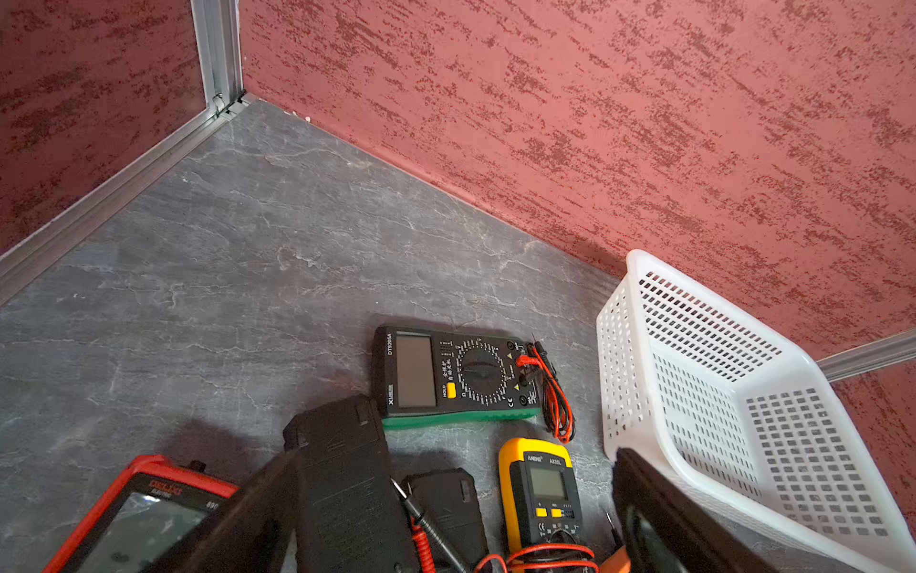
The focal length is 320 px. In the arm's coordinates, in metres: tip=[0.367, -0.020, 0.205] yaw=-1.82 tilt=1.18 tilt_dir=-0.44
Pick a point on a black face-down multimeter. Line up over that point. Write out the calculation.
Black face-down multimeter: at (342, 471)
Where the gripper would land: (357, 512)
Offset right in the picture: about -0.013 m
Offset up in the picture: about 0.022 m
Picture right, in the arm's axes = (cos(yaw), sin(yaw)) = (cos(-1.82), sin(-1.82)) = (-0.247, -0.969)
Picture up, in the arm's axes = (-sin(yaw), cos(yaw)) = (0.969, -0.247)
Move = offset right * picture right + offset up * picture up = -0.013 * (-0.247, -0.969) + 0.022 * (0.969, -0.247) = (0.025, 0.007) m
Target = tip + move = (0.367, -0.020) + (0.025, 0.007) = (0.392, -0.013) m
Distance to move = sqrt(0.025^2 + 0.007^2) = 0.026 m
Lined up before moving (within 0.02 m)? 0.026 >= 0.02, so no
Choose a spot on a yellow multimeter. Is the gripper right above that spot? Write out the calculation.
Yellow multimeter: at (541, 486)
Where the gripper would land: (357, 512)
Offset right in the picture: about 0.153 m
Offset up in the picture: about 0.023 m
Picture right, in the arm's axes = (cos(yaw), sin(yaw)) = (cos(-1.82), sin(-1.82)) = (-0.247, -0.969)
Picture up, in the arm's axes = (-sin(yaw), cos(yaw)) = (0.969, -0.247)
Move = offset right * picture right + offset up * picture up = 0.153 * (-0.247, -0.969) + 0.023 * (0.969, -0.247) = (-0.016, -0.154) m
Target = tip + move = (0.367, -0.020) + (-0.016, -0.154) = (0.351, -0.174) m
Distance to move = sqrt((-0.016)^2 + (-0.154)^2) = 0.155 m
Lined up (within 0.02 m)? 0.155 >= 0.02, so no
